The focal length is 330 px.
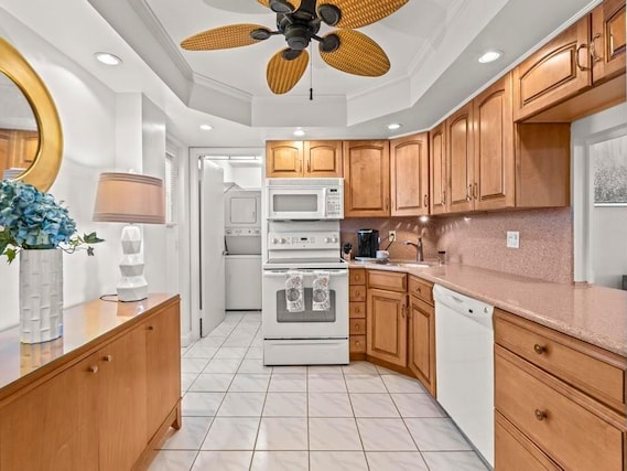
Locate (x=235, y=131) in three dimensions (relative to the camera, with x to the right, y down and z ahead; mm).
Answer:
(-732, -964, 3068)

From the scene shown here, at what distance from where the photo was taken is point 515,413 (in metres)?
1.41

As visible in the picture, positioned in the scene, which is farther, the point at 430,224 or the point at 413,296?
the point at 430,224

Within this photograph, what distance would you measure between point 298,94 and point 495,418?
264cm

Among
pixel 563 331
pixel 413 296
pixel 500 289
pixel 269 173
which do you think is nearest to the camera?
pixel 563 331

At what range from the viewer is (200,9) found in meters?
1.75

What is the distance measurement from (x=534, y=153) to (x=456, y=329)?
108cm

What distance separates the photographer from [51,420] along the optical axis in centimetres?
101

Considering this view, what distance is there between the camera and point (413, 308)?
2.63 m

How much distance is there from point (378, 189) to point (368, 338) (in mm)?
1440

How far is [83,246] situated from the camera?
6.07 ft

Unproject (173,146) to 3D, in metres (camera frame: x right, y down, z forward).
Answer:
(-1.41, -0.90, 3.30)

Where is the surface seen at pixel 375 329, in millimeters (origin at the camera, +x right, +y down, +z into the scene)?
(544, 832, 2967)

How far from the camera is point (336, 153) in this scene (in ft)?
11.0

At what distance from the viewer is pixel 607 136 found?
5.72ft

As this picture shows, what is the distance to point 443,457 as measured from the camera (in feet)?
5.87

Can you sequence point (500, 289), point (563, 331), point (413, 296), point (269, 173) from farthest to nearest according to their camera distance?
point (269, 173)
point (413, 296)
point (500, 289)
point (563, 331)

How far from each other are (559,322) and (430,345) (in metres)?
1.25

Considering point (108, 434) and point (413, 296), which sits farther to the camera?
point (413, 296)

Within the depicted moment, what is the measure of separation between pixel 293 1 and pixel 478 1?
37.2 inches

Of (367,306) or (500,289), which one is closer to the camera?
(500,289)

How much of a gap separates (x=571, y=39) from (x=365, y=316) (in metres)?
2.31

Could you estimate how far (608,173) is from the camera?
1.80 meters
